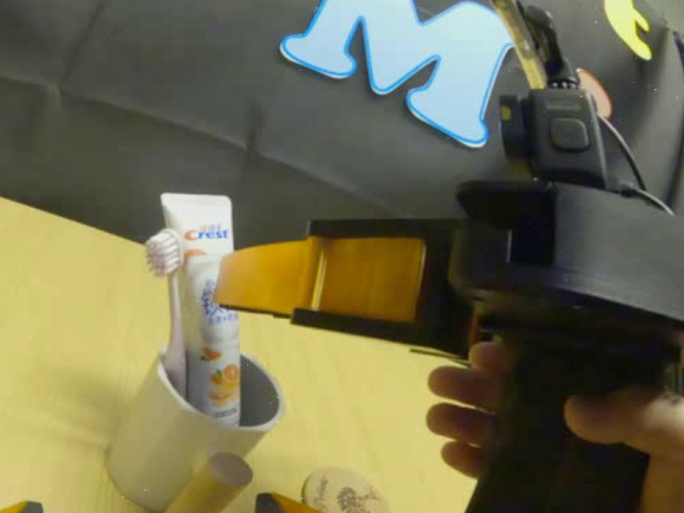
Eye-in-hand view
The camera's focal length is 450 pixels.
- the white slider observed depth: No white slider visible.
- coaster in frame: Yes.
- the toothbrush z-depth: 0.190m.
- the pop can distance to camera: Not visible.
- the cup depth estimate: 0.205m.
